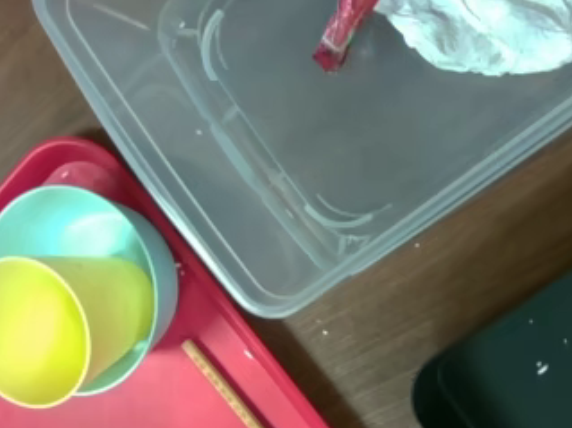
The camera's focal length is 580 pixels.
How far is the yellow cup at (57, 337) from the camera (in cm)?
29.2
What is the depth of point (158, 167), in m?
0.246
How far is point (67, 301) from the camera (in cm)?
31.4
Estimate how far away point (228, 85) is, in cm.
33.7
